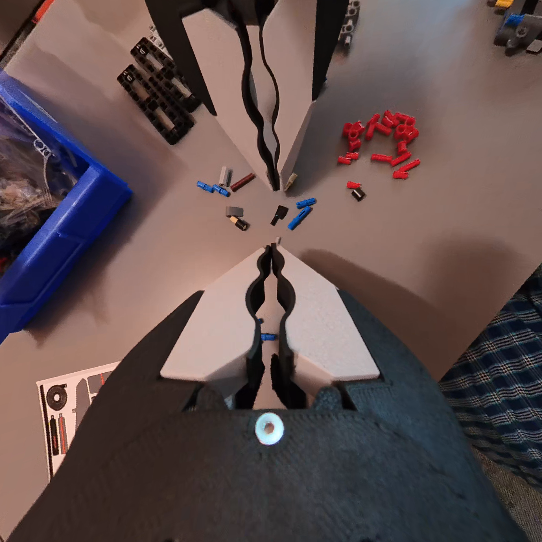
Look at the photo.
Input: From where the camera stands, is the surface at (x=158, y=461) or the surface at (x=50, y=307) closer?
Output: surface at (x=158, y=461)
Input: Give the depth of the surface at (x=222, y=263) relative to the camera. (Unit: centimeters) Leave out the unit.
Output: 20
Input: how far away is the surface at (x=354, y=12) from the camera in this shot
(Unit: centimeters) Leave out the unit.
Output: 20
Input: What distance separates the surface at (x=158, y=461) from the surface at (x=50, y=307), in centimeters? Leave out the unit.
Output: 28
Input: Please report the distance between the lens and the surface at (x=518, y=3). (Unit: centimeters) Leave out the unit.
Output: 17
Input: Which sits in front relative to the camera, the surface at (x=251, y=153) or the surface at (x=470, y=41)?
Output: surface at (x=251, y=153)
